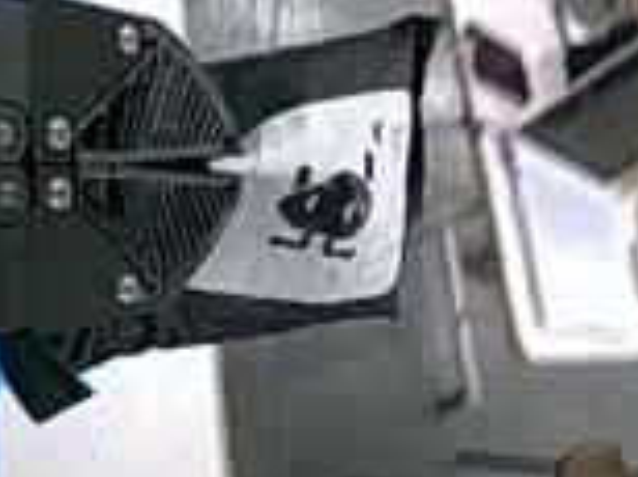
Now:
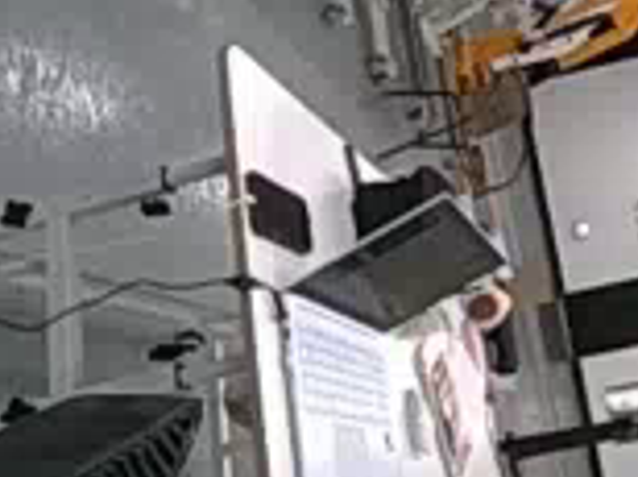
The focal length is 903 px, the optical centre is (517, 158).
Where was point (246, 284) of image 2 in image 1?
[474, 126]
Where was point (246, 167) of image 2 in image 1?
[464, 18]
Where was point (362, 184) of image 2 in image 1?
[571, 43]
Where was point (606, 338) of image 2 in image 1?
out of view
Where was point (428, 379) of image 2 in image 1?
out of view
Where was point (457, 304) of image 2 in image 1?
out of view
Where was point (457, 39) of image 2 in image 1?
out of view
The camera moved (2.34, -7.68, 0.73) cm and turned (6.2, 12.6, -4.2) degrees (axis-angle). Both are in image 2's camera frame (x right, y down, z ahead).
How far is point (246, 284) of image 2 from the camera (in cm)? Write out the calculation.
In image 1: (474, 126)
Lens distortion: small
Without the rotation = (474, 126) rotated by (-6.2, -12.6, 4.2) degrees = (268, 214)
Parallax in y = 214 - 284 = -70 px
Pixels from centre = 214 - 158 = 56 px
Depth = (focal length * move down - pixels from centre * move ahead) / parallax = (903 * (-7.68) - 56 * 0.73) / (-70) = (-6935.04 - 40.88) / (-70) = -6975.92 / (-70) = 99.7 cm
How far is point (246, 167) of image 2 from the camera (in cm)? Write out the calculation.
In image 1: (464, 18)
Lens distortion: small
Without the rotation = (464, 18) rotated by (-6.2, -12.6, 4.2) degrees = (268, 103)
Parallax in y = 103 - 167 = -64 px
Pixels from centre = 103 - 158 = -55 px
Depth = (focal length * move down - pixels from centre * move ahead) / parallax = (903 * (-7.68) - (-55) * 0.73) / (-64) = (-6935.04 - (-40.15)) / (-64) = -6894.89 / (-64) = 107.7 cm
